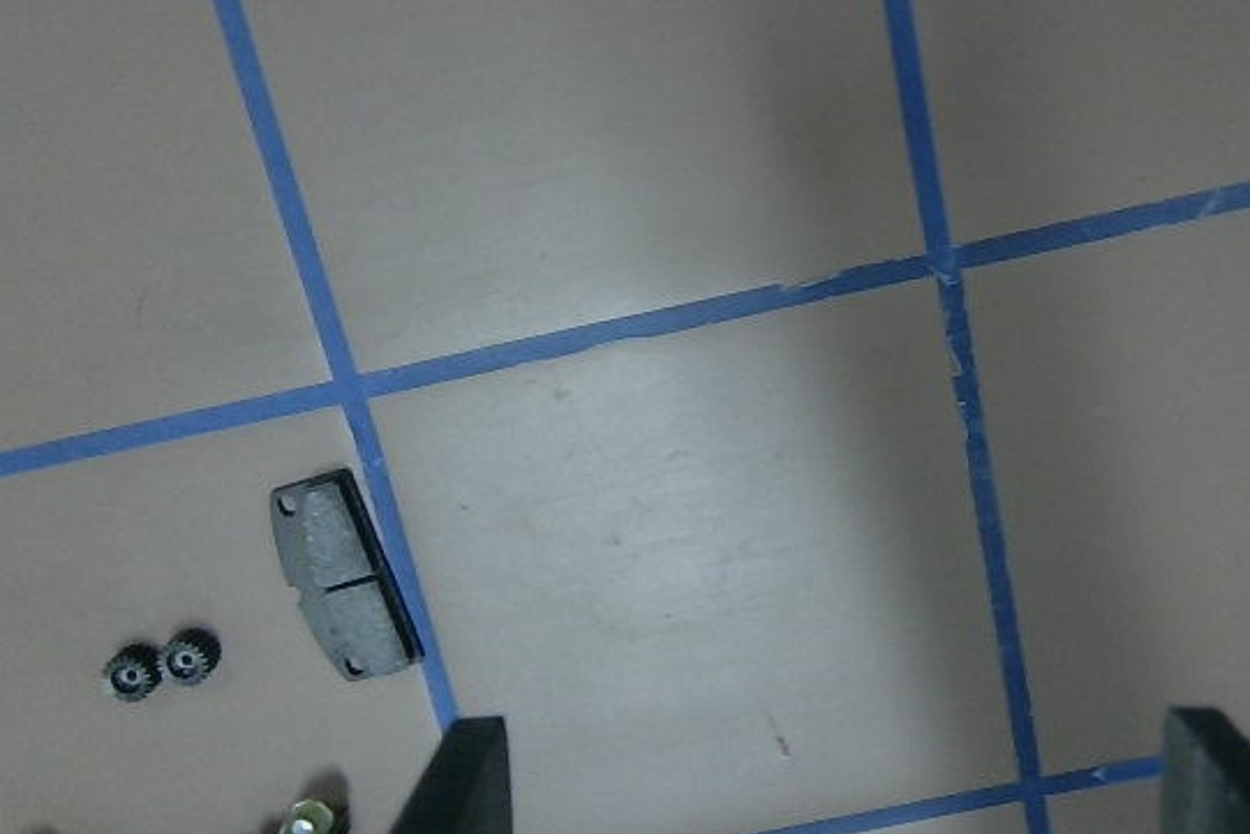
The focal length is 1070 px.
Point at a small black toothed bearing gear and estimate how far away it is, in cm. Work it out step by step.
Location: (192, 652)
Opposite edges: (171, 676), (212, 635)
Span in the image = sqrt((212 - 171)**2 + (676 - 635)**2) = 58 px
Actual span ~ 2.3 cm
Depth = focal length * actual span / span in the image = 1070 * 2.3 / 58 = 42.4 cm
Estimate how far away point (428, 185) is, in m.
0.409
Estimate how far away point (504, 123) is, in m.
0.404
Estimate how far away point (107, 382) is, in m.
0.426
